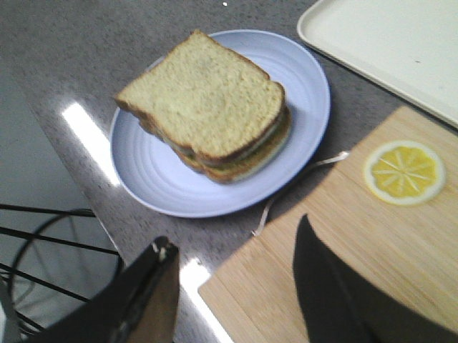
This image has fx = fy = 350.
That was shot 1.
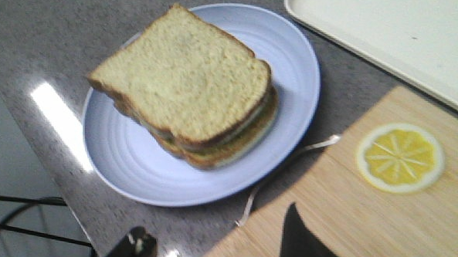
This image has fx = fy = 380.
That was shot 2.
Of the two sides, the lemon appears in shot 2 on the right.
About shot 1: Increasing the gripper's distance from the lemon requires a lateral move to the left.
